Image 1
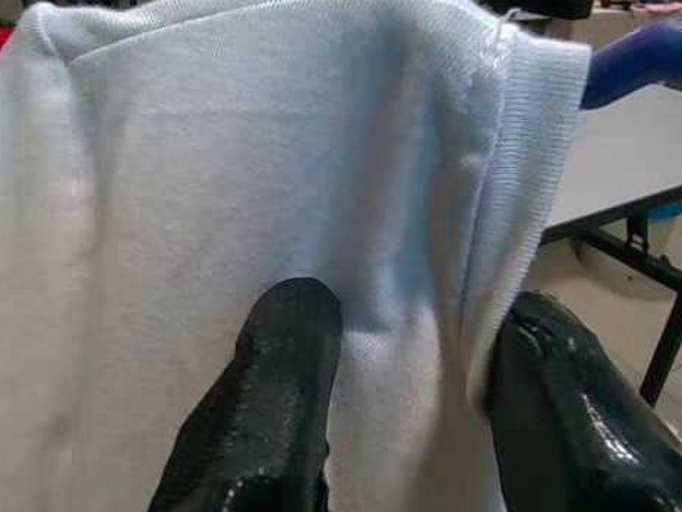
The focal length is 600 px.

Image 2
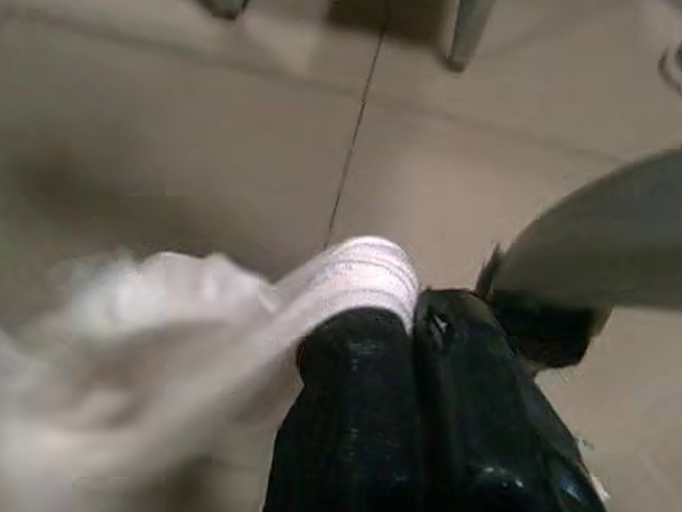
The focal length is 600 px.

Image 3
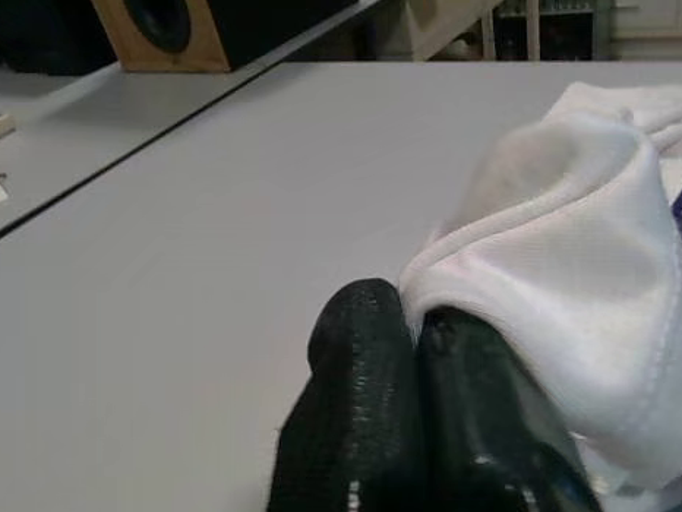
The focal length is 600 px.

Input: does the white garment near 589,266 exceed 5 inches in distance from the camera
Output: No.
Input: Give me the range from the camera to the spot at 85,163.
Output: 20.7 inches.
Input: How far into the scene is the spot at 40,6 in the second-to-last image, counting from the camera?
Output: 36.2 inches.
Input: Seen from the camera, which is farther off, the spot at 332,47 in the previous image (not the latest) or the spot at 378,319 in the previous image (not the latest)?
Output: The spot at 332,47 in the previous image (not the latest).
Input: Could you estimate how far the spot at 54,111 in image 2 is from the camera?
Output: 34.6 inches.
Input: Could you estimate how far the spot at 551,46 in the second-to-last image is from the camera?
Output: 37.4 inches.
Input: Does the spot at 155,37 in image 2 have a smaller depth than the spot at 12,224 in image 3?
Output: No.
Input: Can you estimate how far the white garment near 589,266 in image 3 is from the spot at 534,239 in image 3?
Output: 0.3 inches.
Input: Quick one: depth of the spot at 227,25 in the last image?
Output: 24.9 inches.
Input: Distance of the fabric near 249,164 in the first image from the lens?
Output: 3.9 inches.
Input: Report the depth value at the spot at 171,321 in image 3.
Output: 12.2 inches.
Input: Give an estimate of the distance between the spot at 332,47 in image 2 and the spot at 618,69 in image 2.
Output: 18.1 inches.
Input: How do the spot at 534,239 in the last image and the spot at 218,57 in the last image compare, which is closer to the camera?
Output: The spot at 534,239 in the last image.
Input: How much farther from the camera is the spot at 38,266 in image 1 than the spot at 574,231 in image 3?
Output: 1.1 inches.
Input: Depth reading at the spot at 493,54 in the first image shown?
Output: 3.1 inches.
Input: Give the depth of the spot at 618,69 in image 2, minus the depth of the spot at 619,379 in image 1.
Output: 34.2 inches.
